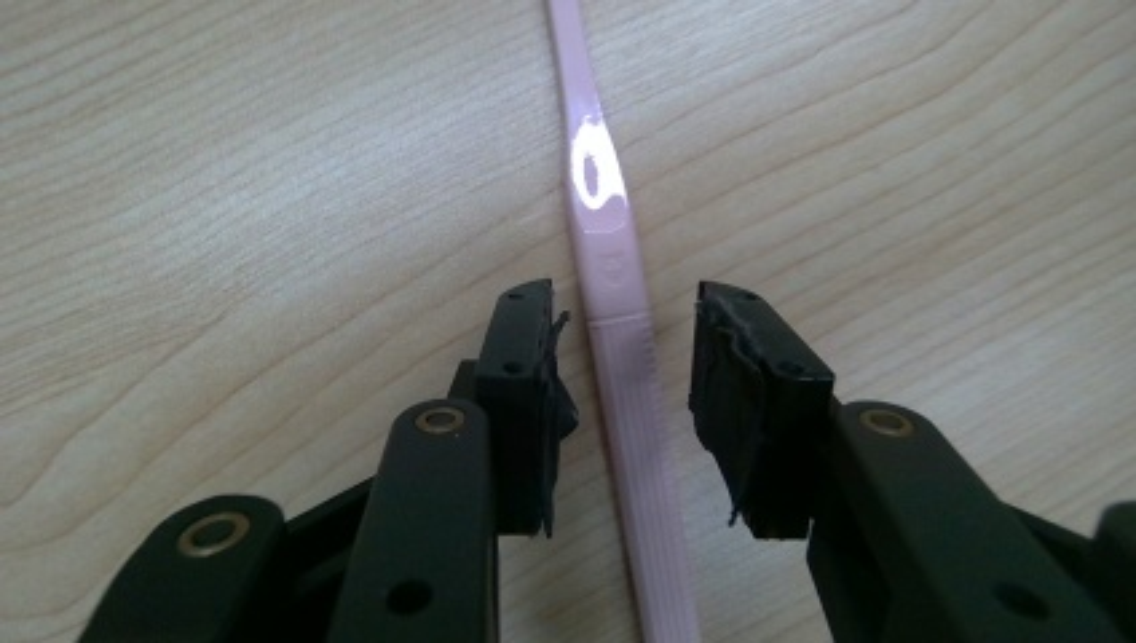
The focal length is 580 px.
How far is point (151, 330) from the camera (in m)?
0.115
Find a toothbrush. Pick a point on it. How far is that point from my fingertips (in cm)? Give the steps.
Where the fingertips would meet: pixel (617, 360), depth: about 11.4 cm
Toothbrush: pixel (604, 245), depth: about 11.8 cm
Ahead = object depth - fingertip depth = 11.8 - 11.4 = 0.4 cm
Right of the fingertips: about -0.2 cm
Down from the fingertips: about -2.3 cm
Straight-line distance = sqrt(ahead^2 + right^2 + down^2) = sqrt(0.4^2 + (-0.2)^2 + (-2.3)^2) = 2.3 cm
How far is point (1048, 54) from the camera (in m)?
0.121
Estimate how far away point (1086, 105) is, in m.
0.123
